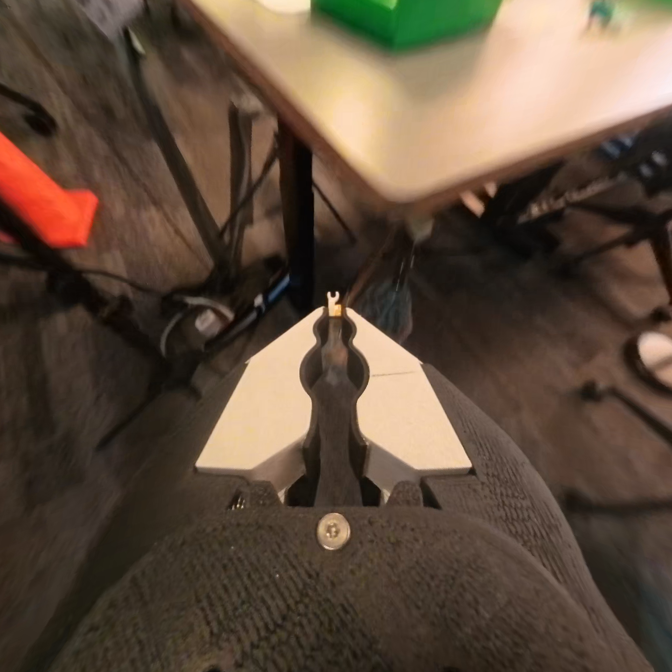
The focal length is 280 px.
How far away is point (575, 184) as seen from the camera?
160.4cm

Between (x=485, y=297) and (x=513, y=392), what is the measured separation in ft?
1.328

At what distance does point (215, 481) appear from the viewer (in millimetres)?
62

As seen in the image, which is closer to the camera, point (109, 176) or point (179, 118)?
point (109, 176)

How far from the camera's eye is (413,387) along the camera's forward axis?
0.284ft

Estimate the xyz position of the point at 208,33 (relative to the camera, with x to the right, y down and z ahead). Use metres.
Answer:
(-0.205, -0.484, 0.451)

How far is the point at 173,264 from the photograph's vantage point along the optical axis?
3.710ft

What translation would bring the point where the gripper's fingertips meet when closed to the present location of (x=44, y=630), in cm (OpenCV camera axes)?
(-65.3, 67.5, 47.9)

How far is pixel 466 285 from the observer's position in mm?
1208

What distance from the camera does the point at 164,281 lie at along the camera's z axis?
1090mm

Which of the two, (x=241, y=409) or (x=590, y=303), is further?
(x=590, y=303)

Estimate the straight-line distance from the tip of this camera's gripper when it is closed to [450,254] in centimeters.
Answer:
129.2

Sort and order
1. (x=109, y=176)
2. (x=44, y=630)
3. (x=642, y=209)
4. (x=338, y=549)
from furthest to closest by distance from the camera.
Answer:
(x=109, y=176) → (x=642, y=209) → (x=44, y=630) → (x=338, y=549)

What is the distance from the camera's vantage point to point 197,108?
5.449 feet

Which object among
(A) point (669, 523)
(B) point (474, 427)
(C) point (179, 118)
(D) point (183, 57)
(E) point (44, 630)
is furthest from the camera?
(D) point (183, 57)

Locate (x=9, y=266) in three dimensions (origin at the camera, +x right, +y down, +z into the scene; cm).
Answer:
(-123.0, -26.2, 106.1)

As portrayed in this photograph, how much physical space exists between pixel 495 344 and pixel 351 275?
625 millimetres

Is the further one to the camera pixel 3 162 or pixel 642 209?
pixel 642 209

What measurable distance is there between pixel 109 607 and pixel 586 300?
1.638 meters

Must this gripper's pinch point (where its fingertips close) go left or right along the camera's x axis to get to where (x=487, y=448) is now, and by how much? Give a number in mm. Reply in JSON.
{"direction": "right", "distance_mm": 37}

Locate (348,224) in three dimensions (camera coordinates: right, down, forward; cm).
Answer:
(5.8, -52.3, 131.9)

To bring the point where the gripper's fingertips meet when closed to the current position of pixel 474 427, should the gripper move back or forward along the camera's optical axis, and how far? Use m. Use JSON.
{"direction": "back", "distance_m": 0.080}

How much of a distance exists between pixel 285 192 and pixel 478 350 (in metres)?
0.865

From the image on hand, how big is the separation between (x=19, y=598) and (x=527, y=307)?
1778 millimetres

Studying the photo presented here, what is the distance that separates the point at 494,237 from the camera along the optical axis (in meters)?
1.355

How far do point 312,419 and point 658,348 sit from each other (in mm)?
1626

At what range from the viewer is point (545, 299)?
1207 millimetres
